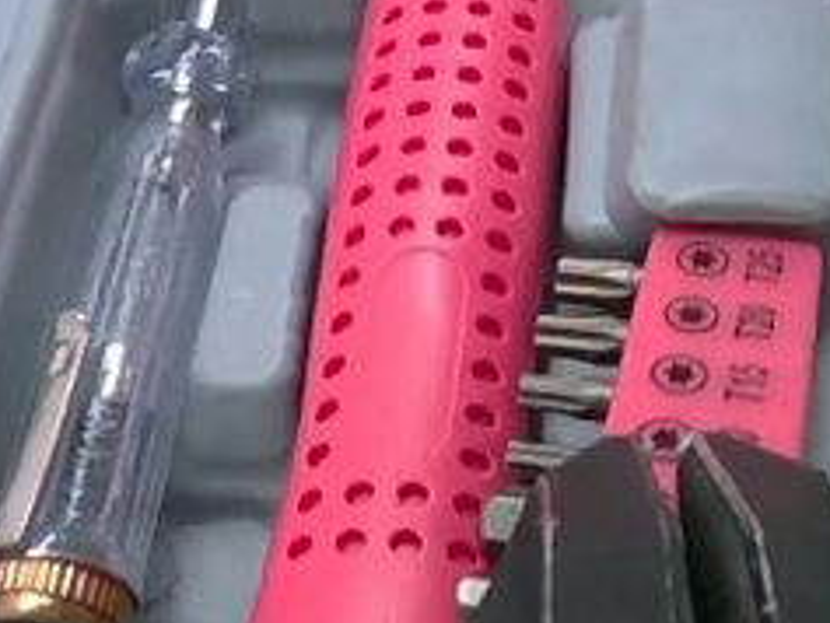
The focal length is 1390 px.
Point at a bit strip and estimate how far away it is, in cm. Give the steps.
Position in the image: (688, 337)
Edges: (540, 347), (812, 366)
Apparent span = sqrt((812 - 540)^2 + (366 - 347)^2) = 273 px
Physical span ≈ 2.4 cm
Depth = focal length * physical span / apparent span = 1390 * 2.4 / 273 = 12.2 cm
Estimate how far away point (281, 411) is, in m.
0.122
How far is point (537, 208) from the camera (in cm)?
12.5
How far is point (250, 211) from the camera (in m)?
0.132
